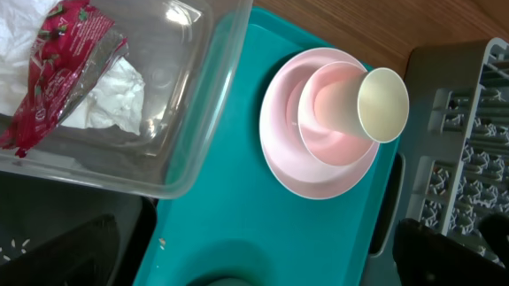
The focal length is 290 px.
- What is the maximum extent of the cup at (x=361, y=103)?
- 9.6 centimeters.
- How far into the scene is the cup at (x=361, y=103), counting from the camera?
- 28.7 centimeters.
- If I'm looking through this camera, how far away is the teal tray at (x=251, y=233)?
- 34.8 centimeters.
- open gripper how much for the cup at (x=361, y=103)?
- 6.6 centimeters.
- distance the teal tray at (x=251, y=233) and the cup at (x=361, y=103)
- 19.8 centimeters.
